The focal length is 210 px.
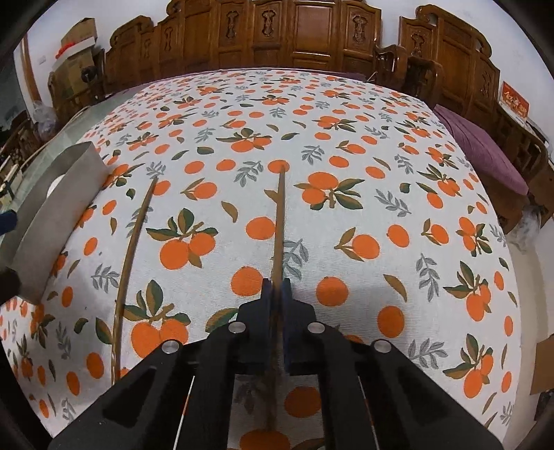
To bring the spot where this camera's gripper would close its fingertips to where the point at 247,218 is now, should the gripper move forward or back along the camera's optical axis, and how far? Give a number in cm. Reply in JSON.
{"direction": "forward", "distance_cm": 3.3}

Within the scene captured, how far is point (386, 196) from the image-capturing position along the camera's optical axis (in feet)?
0.572

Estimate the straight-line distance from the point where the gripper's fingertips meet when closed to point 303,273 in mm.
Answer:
21

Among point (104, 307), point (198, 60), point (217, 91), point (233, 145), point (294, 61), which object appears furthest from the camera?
point (198, 60)

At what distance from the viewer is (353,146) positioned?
220 millimetres

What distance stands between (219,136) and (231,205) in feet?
0.397

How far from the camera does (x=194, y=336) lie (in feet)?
0.368

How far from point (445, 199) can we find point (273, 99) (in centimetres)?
29.5

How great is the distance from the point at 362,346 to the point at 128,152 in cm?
33.9

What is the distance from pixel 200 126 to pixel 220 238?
0.194m

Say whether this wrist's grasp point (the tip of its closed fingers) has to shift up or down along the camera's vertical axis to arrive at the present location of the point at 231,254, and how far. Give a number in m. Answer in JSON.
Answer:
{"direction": "up", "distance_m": 0.022}

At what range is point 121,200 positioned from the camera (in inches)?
7.11

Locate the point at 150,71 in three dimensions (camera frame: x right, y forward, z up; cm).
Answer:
(-90.5, 99.6, 117.4)

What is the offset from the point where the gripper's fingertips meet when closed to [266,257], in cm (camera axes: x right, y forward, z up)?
(-0.8, 1.3, 2.0)

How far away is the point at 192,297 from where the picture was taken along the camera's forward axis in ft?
0.414

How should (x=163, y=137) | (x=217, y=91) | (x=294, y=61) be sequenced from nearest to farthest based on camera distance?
(x=163, y=137) < (x=217, y=91) < (x=294, y=61)

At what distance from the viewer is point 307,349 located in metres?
0.070

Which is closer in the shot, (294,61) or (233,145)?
(233,145)

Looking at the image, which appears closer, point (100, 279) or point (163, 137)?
point (100, 279)

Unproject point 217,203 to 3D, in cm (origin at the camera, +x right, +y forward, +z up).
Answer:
(-4.8, 17.2, 2.5)

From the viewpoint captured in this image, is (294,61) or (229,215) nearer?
(229,215)

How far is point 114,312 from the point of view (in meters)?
0.116

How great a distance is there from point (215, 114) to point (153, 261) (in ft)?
0.806

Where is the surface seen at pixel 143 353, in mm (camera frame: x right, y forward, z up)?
(-85, 102, -78)

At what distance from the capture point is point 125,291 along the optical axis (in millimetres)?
126

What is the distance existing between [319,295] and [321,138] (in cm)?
18.2

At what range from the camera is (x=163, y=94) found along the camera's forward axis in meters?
0.393
